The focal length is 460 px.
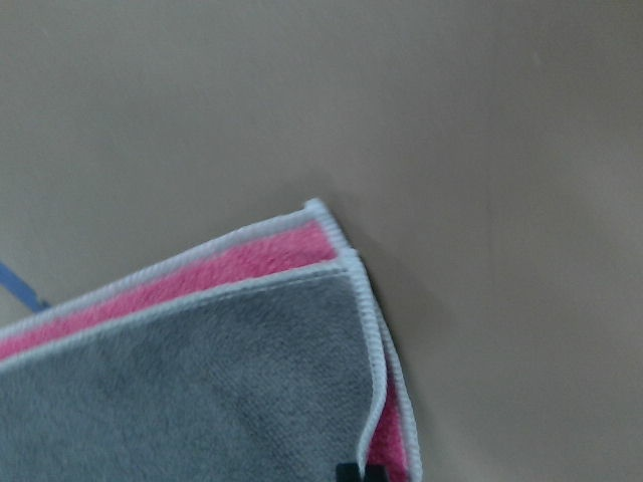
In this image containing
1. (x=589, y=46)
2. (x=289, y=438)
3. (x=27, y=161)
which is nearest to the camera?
(x=589, y=46)

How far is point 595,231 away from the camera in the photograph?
0.530 feet

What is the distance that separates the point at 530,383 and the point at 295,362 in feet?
0.298

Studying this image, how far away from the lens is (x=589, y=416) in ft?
0.578

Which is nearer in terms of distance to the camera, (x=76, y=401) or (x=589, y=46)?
(x=589, y=46)

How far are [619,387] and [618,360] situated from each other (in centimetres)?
1.1

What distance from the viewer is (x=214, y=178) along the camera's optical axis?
0.608 ft

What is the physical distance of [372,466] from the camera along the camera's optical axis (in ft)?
0.514

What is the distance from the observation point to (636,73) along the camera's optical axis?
0.148m

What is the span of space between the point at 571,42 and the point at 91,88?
17.9cm

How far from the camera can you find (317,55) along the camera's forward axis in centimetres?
16.8

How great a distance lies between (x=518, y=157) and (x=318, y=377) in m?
0.108

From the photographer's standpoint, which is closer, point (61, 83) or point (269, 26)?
point (269, 26)

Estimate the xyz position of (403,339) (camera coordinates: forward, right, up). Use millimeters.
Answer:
(184, 32, -40)

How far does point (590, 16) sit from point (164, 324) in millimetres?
189

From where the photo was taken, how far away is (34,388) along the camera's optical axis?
20.5 centimetres

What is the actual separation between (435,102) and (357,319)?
0.275ft

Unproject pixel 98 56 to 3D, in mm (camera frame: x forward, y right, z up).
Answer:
(185, -89, 73)

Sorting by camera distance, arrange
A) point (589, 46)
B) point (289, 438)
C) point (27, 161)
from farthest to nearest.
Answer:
point (27, 161) > point (289, 438) > point (589, 46)

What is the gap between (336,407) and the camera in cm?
17.6

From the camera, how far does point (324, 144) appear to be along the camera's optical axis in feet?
0.571

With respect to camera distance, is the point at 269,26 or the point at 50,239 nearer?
the point at 269,26

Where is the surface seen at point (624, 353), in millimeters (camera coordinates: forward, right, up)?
(168, 110, -42)
